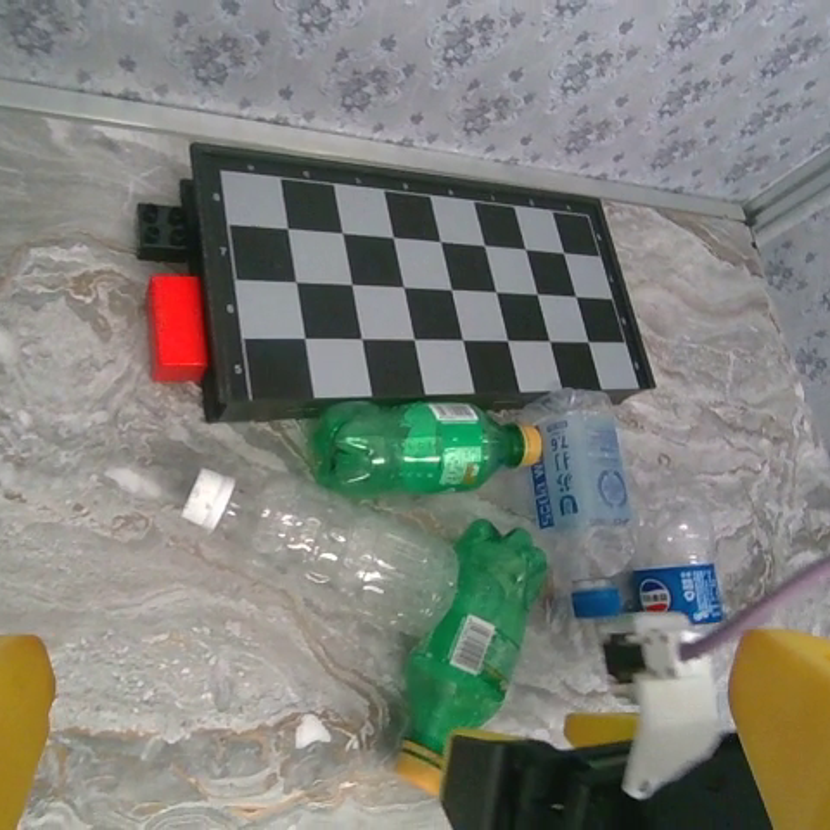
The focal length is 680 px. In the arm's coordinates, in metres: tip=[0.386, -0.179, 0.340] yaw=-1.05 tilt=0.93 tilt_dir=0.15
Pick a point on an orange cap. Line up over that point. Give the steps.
Orange cap: pixel (419, 766)
Going straight down, the gripper lands at: (131, 690)
Error right in the picture ≈ 0.154 m
Error up in the picture ≈ -0.039 m
Picture right, in the arm's axes = (cos(yaw), sin(yaw)) = (cos(-1.05), sin(-1.05)) = (0.498, -0.867)
Picture up, in the arm's axes = (-sin(yaw), cos(yaw)) = (0.867, 0.498)
Move = error right · picture right + error up · picture up = 0.154 · (0.498, -0.867) + (-0.039) · (0.867, 0.498) = (0.043, -0.153) m
Target = tip + move = (0.386, -0.179) + (0.043, -0.153) = (0.429, -0.332) m
Distance to move = √(0.043² + (-0.153)²) = 0.159 m
Lined up to begin with (within 0.02 m)? 0.159 ≥ 0.02, so no
